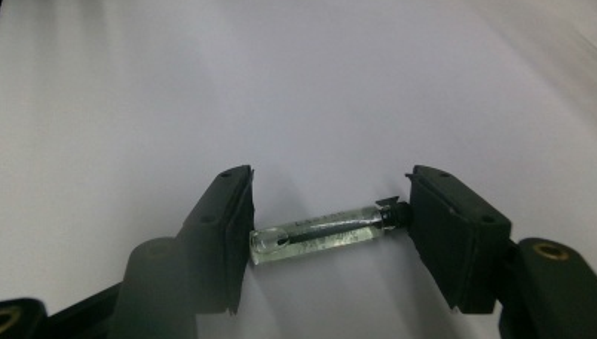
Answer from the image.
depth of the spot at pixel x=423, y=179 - 83 millimeters
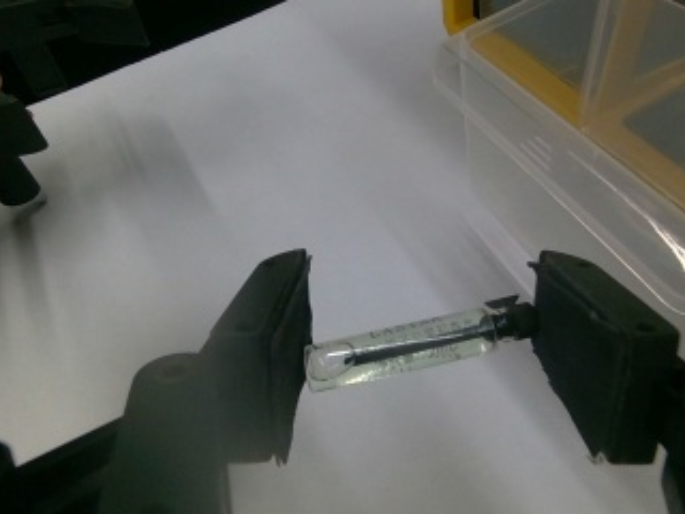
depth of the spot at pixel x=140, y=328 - 251 millimeters
